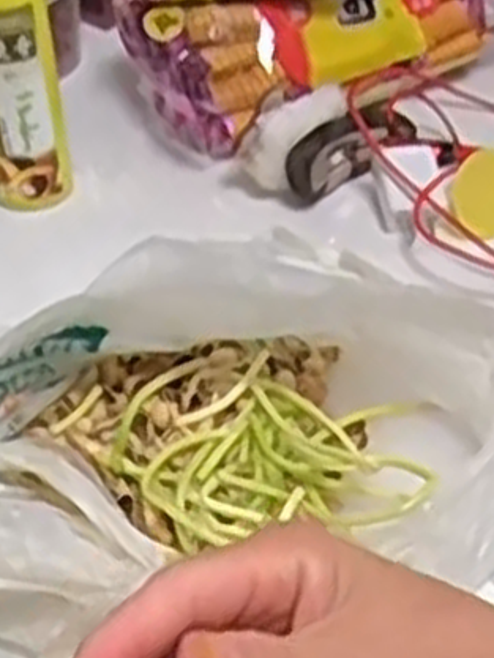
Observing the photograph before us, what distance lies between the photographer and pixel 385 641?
299 mm

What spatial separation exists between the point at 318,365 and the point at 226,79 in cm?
23.8

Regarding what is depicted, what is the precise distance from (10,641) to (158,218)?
363 millimetres

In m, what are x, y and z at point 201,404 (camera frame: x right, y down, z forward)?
(-0.022, 0.038, 0.594)

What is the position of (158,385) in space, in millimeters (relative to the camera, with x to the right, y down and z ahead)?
(-43, 29, 600)

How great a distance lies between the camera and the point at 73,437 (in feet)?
1.896

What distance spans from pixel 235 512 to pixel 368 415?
10.3 cm

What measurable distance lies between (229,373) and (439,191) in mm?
206

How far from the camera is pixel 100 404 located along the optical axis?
0.594 m

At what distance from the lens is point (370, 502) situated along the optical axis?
0.559m

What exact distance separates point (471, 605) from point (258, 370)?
0.297 m

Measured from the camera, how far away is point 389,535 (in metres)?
0.529

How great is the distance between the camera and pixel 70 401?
0.604 meters

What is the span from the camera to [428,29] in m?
0.843

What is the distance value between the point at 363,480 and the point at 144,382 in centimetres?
12.4

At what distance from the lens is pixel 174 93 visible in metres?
0.774

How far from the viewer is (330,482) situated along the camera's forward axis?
1.831 feet

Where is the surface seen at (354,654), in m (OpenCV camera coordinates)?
(0.027, 0.082, 0.294)
